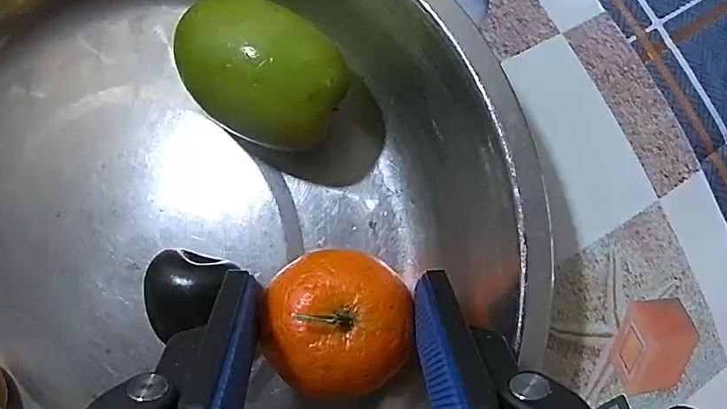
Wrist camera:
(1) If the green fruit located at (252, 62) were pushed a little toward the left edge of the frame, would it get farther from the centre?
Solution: yes
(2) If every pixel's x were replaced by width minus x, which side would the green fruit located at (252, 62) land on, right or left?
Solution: right
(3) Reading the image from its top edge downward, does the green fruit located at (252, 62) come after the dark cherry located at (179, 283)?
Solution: no
